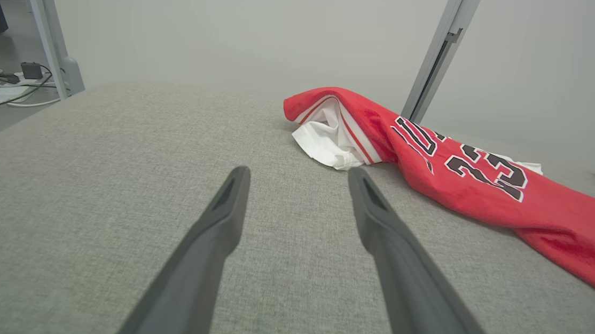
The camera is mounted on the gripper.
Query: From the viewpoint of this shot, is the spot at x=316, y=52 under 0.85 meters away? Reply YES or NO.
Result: YES
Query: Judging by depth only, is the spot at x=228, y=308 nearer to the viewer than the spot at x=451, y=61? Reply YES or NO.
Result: YES
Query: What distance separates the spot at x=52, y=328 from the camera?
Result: ~0.14 meters
